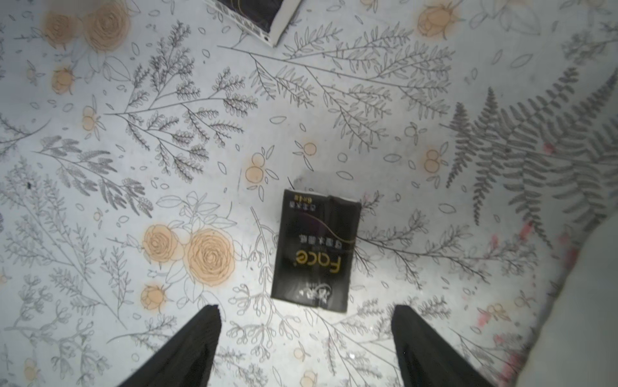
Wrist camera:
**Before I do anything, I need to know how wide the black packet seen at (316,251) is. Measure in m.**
0.04 metres, roughly.

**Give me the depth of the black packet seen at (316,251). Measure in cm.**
Its depth is about 13 centimetres.

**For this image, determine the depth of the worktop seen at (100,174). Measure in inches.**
Somewhere near 7 inches.

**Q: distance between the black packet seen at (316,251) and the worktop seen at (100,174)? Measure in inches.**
About 7 inches, straight-line.

